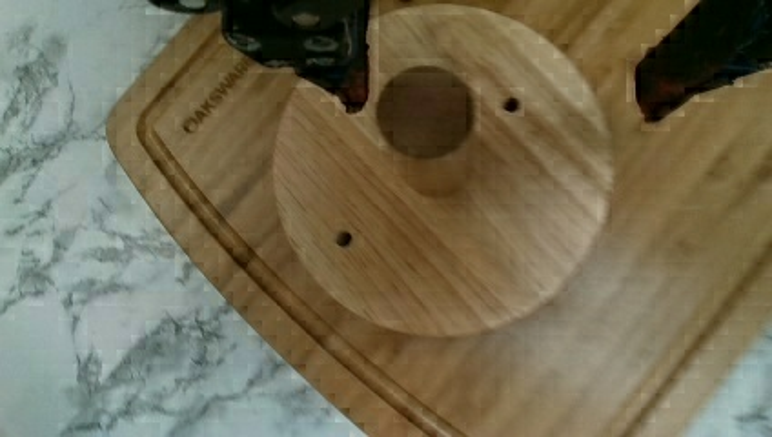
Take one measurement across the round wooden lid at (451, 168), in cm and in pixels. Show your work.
True size ≈ 13.9 cm
Endpoints: (321, 283), (572, 63)
Size in pixels = √((572 − 321)² + (283 − 63)²) = 334 px
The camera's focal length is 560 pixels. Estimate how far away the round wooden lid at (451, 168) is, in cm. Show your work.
Depth = focal length × true size ÷ size in pixels = 560 × 13.9 ÷ 334 = 23.3 cm
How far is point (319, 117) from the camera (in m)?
0.246
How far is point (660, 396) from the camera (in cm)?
23.4
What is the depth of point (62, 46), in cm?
32.0
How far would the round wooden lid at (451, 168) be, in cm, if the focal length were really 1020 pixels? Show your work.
Depth = focal length × true size ÷ size in pixels = 1020 × 13.9 ÷ 334 = 42.4 cm
